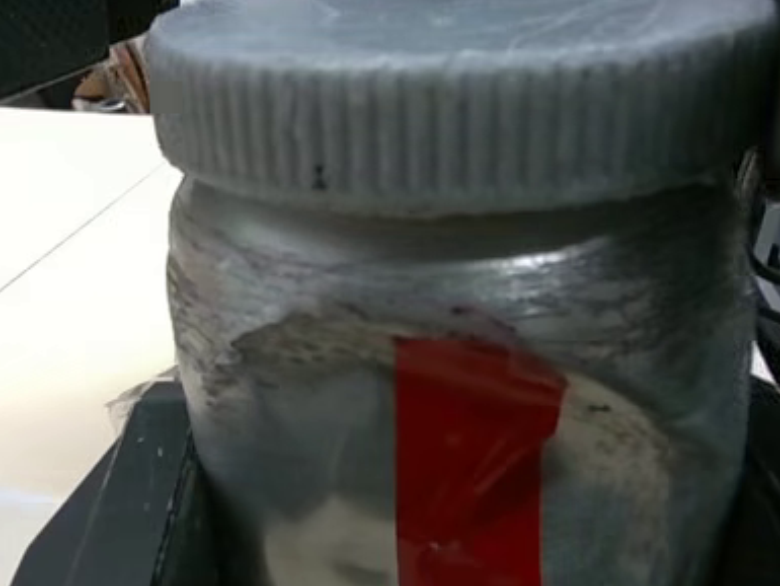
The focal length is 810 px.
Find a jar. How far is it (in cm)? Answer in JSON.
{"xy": [456, 509], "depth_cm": 6.0}
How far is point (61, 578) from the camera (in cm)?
6.1
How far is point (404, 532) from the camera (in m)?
0.062
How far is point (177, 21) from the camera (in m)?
0.064
